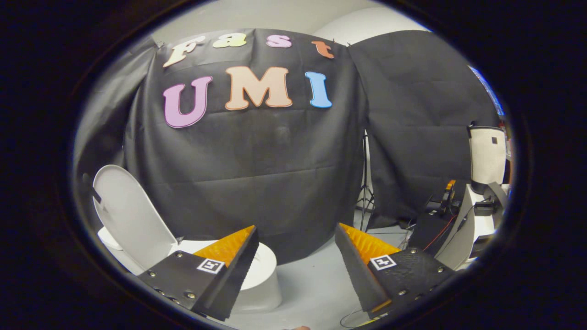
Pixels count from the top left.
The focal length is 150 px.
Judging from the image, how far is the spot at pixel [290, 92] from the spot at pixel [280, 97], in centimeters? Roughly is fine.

I get 8 centimeters.

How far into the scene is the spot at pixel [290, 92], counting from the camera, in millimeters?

774 millimeters from the camera.

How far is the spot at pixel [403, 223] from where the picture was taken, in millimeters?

I'd estimate 951 millimeters.

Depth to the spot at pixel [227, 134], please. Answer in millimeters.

It's 698 millimeters away.

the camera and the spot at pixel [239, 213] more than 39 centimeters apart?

Yes

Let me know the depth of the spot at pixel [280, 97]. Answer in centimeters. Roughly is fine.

About 75 centimeters.

